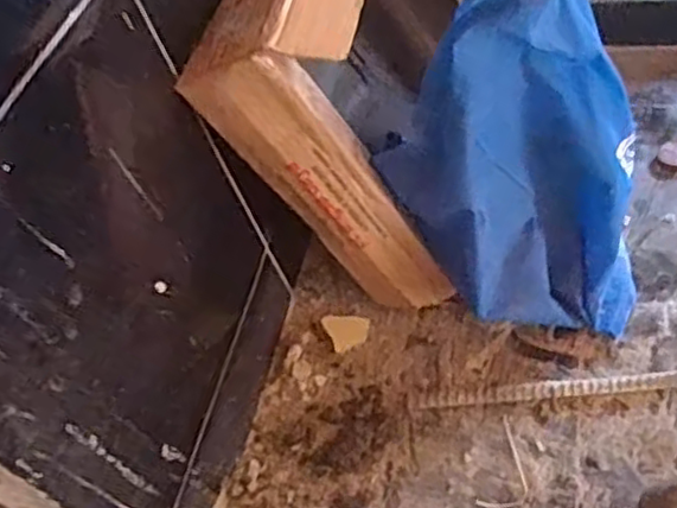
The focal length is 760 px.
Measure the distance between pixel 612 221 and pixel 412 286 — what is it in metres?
0.201

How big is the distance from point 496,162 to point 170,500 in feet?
1.216

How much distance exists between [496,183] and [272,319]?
0.262m

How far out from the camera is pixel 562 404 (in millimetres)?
658

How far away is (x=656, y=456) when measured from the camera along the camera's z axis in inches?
23.77

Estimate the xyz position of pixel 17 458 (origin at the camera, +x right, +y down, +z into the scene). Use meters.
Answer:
(-0.171, 0.114, 0.468)

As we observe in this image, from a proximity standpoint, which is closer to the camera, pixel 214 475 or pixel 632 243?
pixel 214 475

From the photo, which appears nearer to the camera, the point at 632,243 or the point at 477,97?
the point at 477,97

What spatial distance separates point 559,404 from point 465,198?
20.6cm

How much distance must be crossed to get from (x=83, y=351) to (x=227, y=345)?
7.18 inches

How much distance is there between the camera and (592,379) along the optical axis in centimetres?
65.4

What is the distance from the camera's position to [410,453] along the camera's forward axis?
668 mm

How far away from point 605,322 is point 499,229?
0.138 metres

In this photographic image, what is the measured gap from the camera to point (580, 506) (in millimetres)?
596

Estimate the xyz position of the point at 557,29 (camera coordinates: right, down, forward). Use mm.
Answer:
(184, -189, 614)

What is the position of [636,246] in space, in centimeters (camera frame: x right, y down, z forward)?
(31.1, -0.8, 74.8)

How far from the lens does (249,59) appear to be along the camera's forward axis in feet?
1.892

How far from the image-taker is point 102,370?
1.762 ft

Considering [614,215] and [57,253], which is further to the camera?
[614,215]

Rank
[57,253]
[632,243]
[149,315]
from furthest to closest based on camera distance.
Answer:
1. [632,243]
2. [149,315]
3. [57,253]

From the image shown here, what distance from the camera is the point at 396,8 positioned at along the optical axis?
2.747 feet

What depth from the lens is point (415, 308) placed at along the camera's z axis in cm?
74.5

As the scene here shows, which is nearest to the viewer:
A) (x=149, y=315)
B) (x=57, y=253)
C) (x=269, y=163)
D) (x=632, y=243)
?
(x=57, y=253)
